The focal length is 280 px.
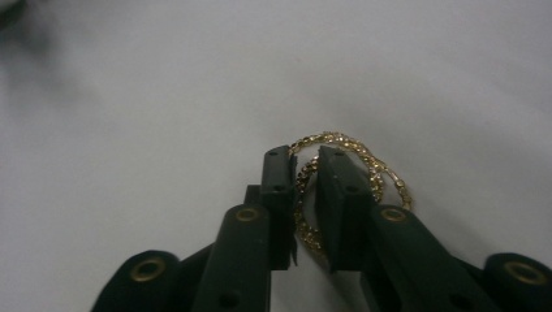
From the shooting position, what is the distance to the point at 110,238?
0.126 m

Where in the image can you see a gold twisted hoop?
(339, 138)

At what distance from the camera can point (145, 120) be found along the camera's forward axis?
15.2 cm

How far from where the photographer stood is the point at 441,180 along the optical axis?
106 mm

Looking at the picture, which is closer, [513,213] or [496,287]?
[496,287]

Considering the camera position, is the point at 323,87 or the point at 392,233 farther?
the point at 323,87

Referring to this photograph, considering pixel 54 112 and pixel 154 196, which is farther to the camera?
pixel 54 112

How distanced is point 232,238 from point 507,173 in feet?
0.334

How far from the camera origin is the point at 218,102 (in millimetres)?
146

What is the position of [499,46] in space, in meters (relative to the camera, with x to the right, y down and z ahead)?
(0.099, -0.048, 0.124)

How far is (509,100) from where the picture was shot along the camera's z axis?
11.2 centimetres

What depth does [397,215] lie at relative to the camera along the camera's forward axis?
69 millimetres

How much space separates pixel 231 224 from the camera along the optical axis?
0.066 metres

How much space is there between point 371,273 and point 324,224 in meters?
0.020

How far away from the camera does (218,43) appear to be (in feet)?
0.541

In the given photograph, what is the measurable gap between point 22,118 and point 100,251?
11.5 cm

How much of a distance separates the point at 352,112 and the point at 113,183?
119mm

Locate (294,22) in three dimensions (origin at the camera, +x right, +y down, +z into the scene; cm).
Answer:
(1.1, -7.5, 15.8)
